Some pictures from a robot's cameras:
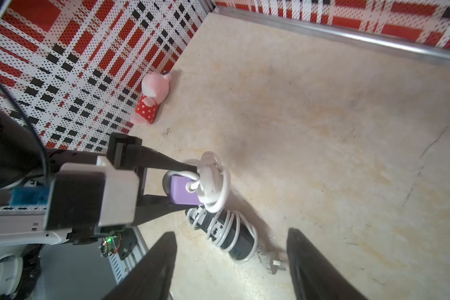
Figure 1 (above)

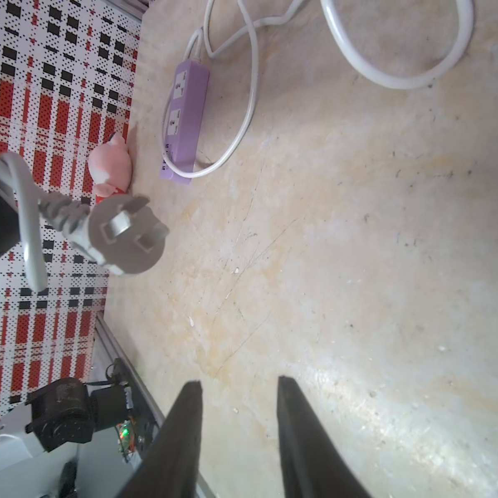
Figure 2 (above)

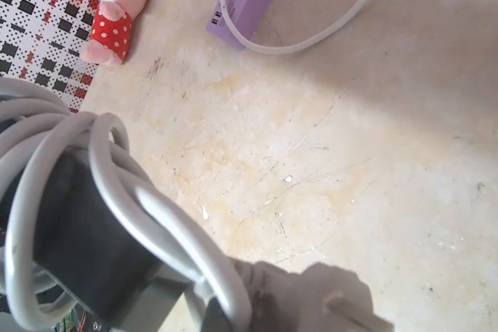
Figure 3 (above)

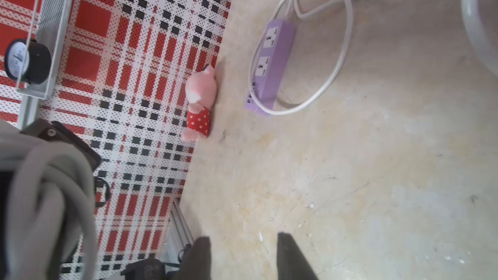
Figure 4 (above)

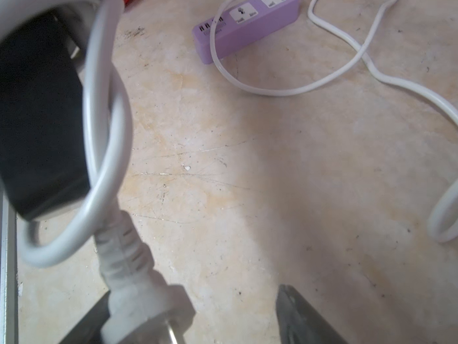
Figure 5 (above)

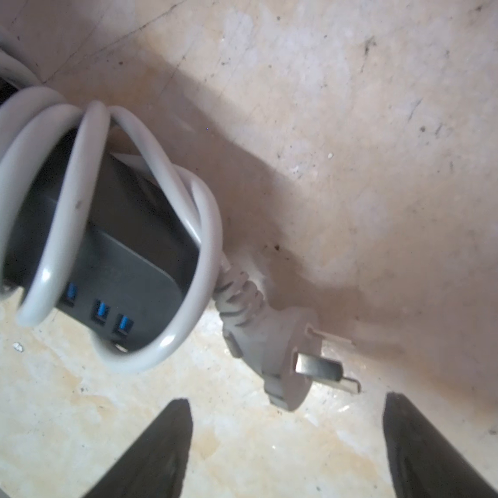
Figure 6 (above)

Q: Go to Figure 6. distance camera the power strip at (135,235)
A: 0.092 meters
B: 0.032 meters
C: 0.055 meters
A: A: 0.092 meters
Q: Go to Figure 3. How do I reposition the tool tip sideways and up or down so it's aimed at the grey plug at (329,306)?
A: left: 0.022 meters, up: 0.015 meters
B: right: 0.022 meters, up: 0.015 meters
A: B: right: 0.022 meters, up: 0.015 meters
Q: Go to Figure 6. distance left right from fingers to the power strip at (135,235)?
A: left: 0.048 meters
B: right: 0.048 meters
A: A: left: 0.048 meters
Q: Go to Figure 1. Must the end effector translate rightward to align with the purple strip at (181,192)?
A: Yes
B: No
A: B: No
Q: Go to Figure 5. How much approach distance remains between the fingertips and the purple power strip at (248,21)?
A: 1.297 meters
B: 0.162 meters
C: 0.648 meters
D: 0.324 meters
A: D: 0.324 meters
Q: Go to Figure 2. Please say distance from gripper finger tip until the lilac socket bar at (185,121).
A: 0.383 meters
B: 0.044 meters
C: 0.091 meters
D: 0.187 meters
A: A: 0.383 meters
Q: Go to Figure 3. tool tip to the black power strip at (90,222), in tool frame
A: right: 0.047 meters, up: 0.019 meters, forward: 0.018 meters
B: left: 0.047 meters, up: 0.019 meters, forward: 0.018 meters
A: B: left: 0.047 meters, up: 0.019 meters, forward: 0.018 meters
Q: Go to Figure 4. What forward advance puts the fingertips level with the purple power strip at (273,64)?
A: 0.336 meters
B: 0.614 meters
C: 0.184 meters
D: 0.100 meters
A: A: 0.336 meters
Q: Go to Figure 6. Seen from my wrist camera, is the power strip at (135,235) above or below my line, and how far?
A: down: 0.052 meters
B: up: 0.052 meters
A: B: up: 0.052 meters
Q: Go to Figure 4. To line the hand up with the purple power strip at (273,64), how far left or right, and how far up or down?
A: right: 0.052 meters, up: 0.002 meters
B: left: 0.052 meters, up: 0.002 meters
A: A: right: 0.052 meters, up: 0.002 meters
